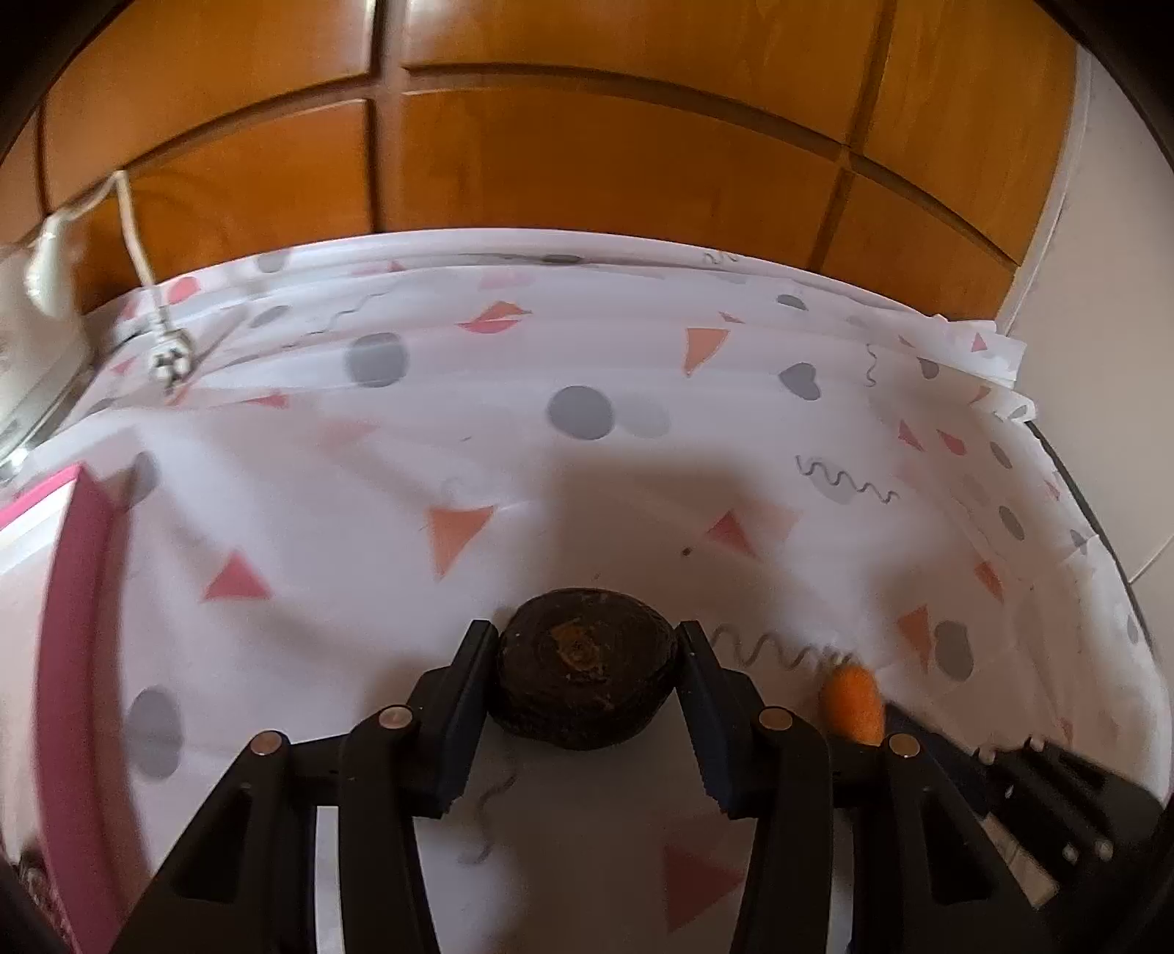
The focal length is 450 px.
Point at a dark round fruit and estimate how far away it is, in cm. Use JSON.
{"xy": [585, 687], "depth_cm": 9.5}
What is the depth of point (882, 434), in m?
0.227
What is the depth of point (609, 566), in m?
0.150
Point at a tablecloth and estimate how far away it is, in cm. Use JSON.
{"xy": [588, 456], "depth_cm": 18.1}
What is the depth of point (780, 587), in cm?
15.3
